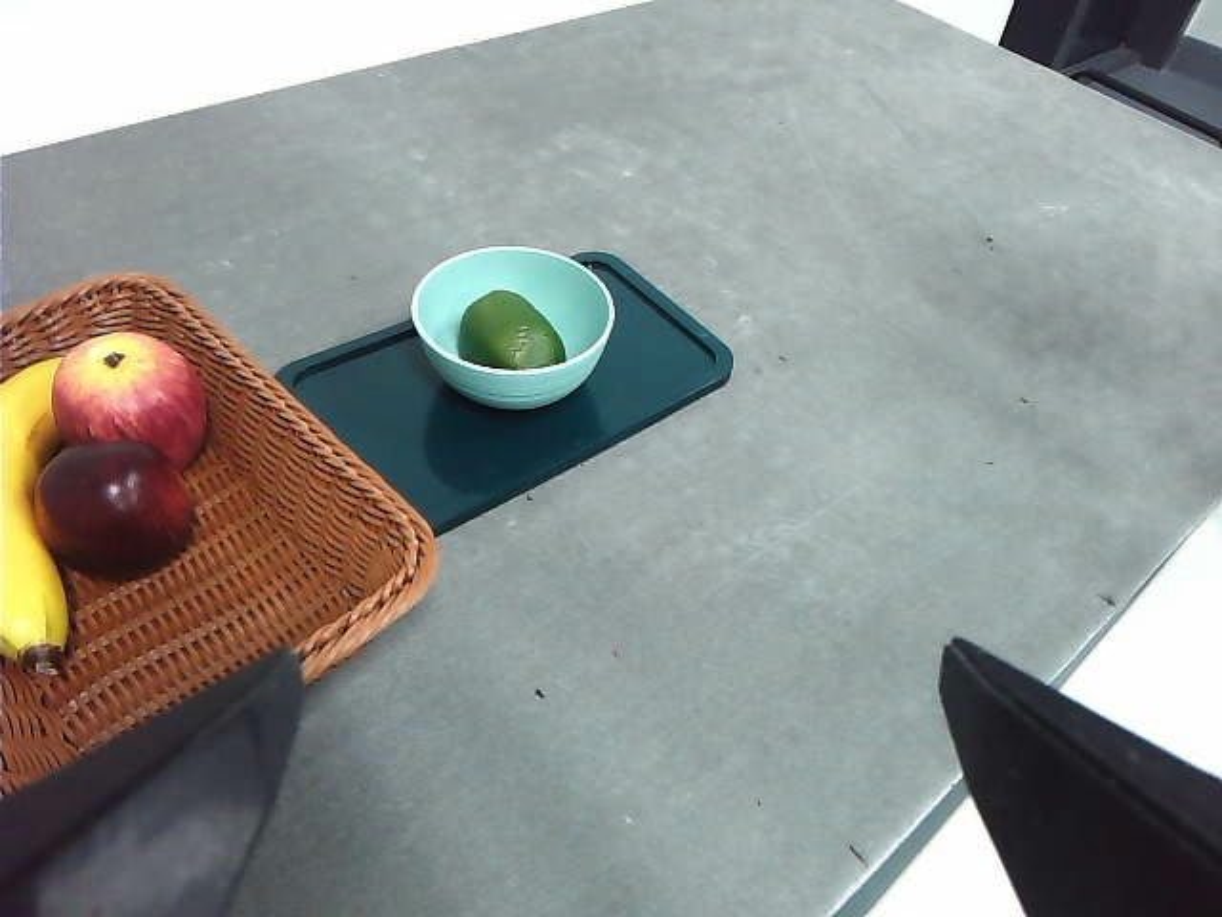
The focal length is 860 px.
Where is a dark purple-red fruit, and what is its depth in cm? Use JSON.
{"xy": [113, 505], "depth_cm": 39.4}
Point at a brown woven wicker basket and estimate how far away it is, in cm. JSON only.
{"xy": [289, 554], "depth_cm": 44.7}
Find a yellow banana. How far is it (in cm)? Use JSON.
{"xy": [29, 554], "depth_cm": 39.4}
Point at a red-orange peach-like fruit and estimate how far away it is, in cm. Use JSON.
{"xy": [126, 396], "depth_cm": 42.6}
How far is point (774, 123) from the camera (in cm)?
83.6
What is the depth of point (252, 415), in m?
0.46
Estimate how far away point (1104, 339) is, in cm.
65.0
